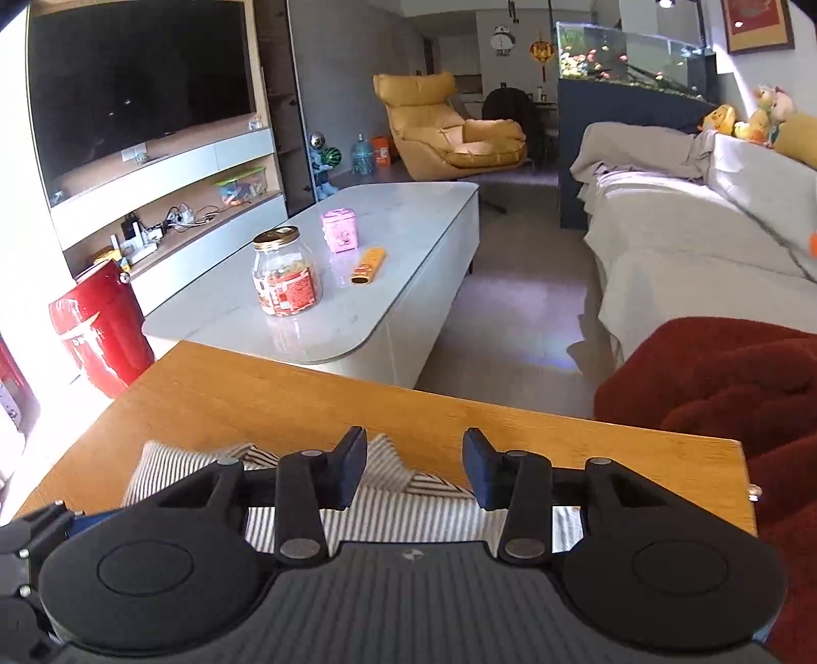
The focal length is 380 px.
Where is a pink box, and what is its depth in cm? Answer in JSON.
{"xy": [340, 231], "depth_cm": 86.2}
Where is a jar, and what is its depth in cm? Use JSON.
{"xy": [286, 281], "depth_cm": 63.1}
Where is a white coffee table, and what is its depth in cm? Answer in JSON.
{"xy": [409, 240], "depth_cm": 91.3}
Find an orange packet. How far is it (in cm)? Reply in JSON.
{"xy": [369, 264], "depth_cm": 77.3}
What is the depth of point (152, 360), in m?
0.872
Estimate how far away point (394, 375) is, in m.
0.730
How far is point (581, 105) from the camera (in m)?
1.573
